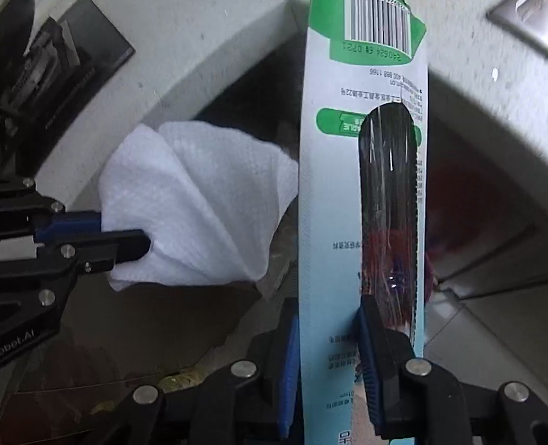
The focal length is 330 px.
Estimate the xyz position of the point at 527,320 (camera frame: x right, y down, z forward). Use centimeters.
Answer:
(44.6, 18.2, 42.5)

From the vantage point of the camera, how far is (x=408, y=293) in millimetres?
119

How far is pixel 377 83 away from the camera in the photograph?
0.109 m

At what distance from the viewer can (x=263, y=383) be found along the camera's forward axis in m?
0.074

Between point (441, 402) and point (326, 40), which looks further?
point (326, 40)

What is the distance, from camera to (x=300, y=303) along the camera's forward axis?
0.346 ft

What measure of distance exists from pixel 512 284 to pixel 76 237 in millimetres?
526

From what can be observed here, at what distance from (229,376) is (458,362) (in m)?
0.952

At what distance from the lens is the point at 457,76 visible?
182 mm

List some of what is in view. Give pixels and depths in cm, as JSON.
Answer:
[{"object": "empty green-and-white blister package", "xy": [363, 190], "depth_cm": 11.0}]

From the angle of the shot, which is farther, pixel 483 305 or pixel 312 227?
pixel 483 305

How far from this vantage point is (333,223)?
108mm

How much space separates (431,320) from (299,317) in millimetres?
879

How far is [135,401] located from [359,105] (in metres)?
0.116

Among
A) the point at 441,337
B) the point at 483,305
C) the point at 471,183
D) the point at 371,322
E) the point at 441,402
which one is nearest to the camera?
the point at 441,402

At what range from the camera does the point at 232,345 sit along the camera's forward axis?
96.8cm

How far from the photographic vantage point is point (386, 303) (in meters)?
0.116

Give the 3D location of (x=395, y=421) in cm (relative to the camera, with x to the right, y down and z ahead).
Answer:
(2.6, 4.6, 5.9)
